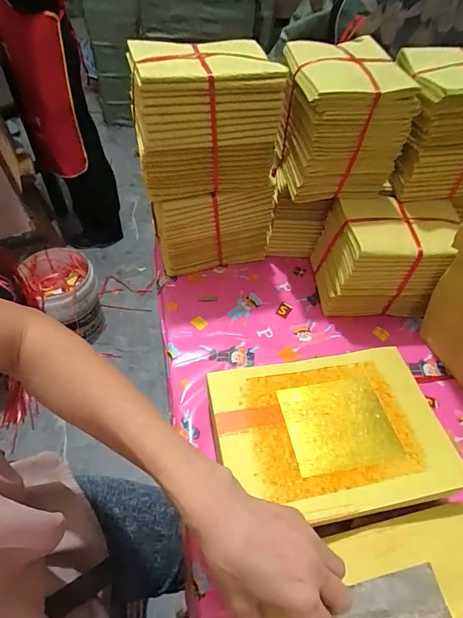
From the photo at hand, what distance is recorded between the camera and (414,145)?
42.6 cm

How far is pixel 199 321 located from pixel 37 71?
1.252 metres

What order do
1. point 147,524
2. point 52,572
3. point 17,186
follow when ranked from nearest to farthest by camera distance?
point 52,572 < point 147,524 < point 17,186

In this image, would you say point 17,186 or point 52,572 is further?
point 17,186

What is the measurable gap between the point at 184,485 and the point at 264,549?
7.0 cm

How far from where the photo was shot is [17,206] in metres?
1.166

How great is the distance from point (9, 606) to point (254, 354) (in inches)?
13.07

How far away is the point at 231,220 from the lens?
51.6 centimetres

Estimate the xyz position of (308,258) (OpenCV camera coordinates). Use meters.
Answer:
(0.125, -0.082, 0.595)

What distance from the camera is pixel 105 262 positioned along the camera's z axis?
160.8 cm

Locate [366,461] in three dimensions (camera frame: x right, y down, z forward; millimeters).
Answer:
(128, 145, 345)

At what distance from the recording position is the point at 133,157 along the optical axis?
2.069 meters

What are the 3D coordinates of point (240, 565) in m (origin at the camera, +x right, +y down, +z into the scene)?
(0.006, 0.174, 0.248)

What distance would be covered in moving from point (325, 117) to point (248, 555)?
1.329 feet

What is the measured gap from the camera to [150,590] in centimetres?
51.4

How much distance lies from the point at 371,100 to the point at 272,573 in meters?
0.431

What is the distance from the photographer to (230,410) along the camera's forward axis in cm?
36.6

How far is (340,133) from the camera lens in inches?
15.81

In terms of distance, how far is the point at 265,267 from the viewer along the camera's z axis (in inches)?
23.11

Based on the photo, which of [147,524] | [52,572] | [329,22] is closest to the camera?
[52,572]

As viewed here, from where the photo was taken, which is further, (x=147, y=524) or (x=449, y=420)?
(x=147, y=524)

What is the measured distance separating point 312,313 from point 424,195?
0.216 m

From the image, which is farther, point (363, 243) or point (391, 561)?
point (363, 243)
